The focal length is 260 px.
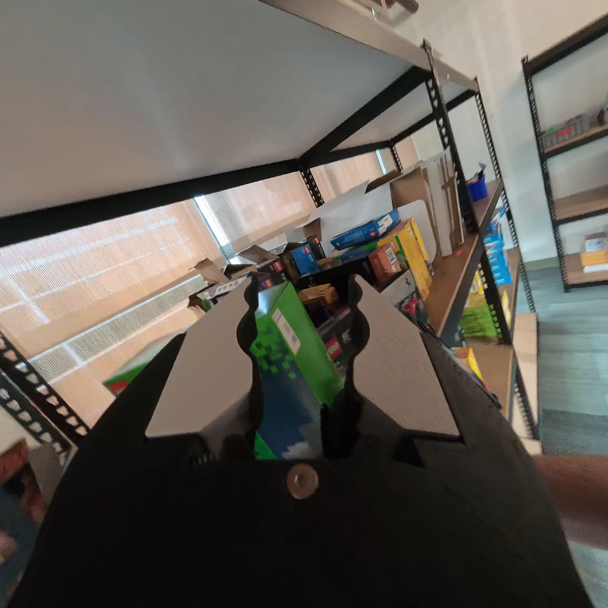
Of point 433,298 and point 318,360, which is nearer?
point 318,360

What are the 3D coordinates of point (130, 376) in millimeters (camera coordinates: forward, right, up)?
(249, -170, -70)

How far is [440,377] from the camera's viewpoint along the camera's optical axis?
0.075 m

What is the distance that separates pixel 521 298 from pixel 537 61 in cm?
177.3

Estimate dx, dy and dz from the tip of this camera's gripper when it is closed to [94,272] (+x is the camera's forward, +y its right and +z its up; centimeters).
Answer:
(49.3, -53.0, 6.4)

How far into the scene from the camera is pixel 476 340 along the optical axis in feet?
3.990

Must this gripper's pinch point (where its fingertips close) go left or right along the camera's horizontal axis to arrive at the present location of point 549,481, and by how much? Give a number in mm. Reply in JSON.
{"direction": "right", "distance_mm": 208}

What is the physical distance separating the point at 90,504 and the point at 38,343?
74.0 centimetres

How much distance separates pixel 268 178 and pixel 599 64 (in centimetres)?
277.1

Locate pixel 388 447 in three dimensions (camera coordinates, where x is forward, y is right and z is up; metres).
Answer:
(0.065, 0.022, -0.037)

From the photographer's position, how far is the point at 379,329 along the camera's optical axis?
0.306 feet

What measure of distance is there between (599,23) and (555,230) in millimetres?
1234

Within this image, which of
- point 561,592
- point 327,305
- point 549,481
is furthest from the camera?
point 327,305

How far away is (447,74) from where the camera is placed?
0.971m

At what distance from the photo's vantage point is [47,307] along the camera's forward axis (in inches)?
22.61

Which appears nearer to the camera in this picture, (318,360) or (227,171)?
(318,360)

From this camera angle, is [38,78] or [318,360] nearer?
[318,360]

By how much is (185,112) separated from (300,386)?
0.530 m

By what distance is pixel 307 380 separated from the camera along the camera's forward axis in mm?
215

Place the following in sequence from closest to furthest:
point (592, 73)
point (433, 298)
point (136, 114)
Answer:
point (136, 114), point (433, 298), point (592, 73)

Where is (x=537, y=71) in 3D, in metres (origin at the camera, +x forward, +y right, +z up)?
(2.050, 1.880, 1.869)

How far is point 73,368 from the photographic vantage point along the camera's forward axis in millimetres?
590

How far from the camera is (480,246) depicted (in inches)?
35.44

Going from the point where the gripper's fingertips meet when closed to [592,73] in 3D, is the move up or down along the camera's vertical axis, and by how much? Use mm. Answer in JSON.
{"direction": "up", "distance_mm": 1726}

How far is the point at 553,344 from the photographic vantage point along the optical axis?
1.796 metres

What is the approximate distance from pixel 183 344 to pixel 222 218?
0.961 m

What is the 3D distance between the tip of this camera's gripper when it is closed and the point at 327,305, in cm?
43.5
